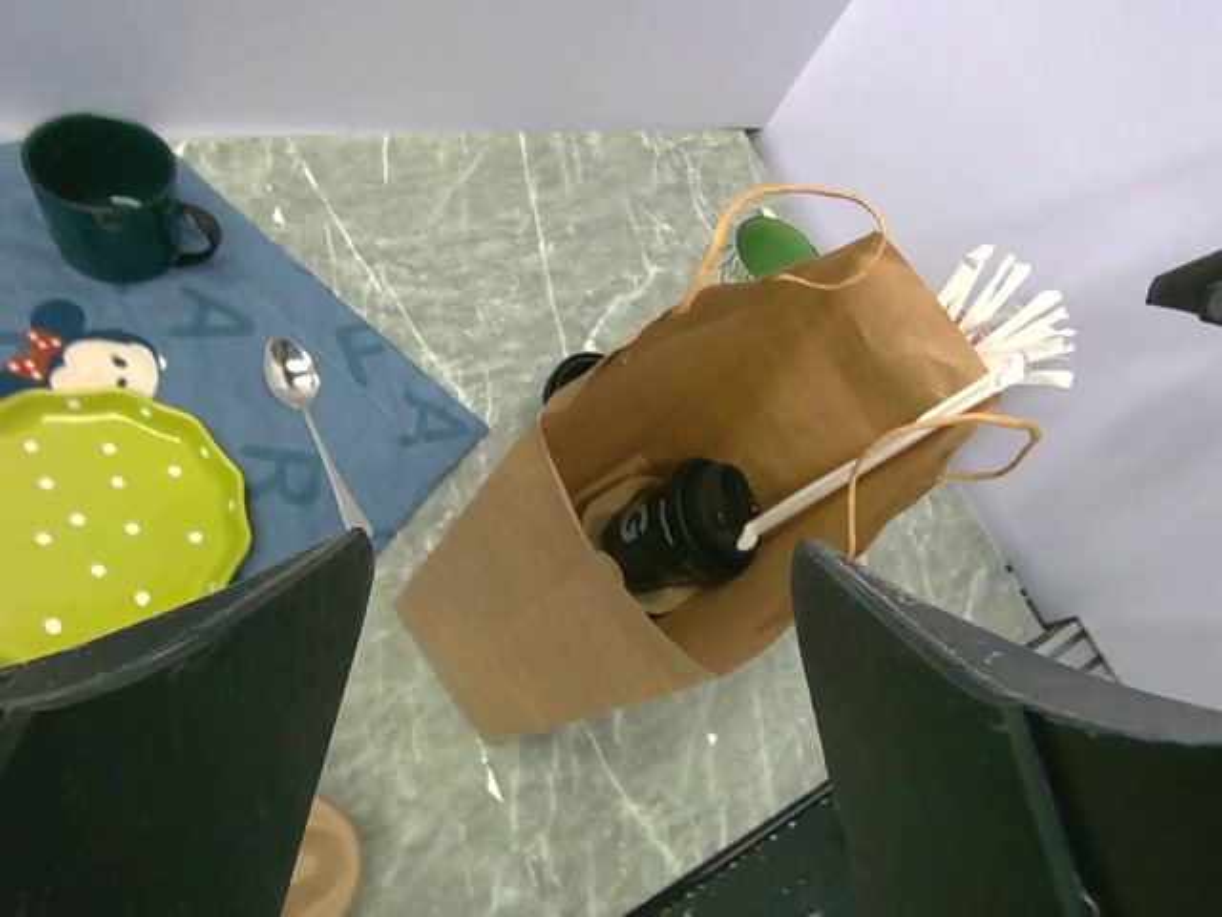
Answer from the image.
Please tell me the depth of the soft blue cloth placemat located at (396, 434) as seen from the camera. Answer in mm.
It's about 594mm away.

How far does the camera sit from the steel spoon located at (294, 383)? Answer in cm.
The depth is 56.7cm.

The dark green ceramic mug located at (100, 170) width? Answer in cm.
My estimate is 9.4cm.

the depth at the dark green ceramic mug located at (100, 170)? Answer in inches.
Close to 21.6in.

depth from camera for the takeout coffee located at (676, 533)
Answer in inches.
Depth: 20.7in.

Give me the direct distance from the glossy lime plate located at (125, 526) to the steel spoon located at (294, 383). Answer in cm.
They're about 15.3cm apart.

